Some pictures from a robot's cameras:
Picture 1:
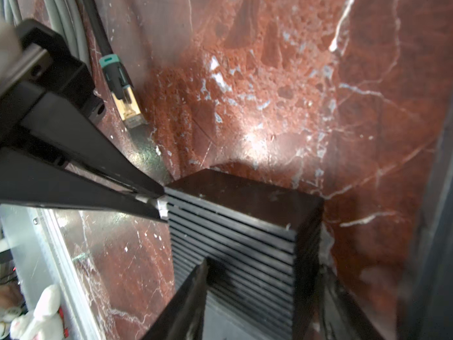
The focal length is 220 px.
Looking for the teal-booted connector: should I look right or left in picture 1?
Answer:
left
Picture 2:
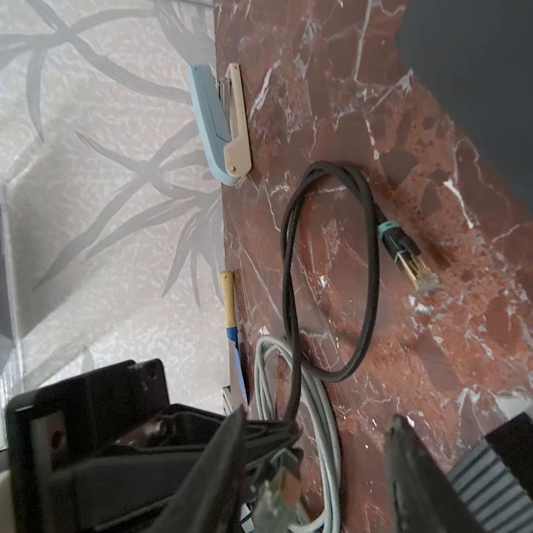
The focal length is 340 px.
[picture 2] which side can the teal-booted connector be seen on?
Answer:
right
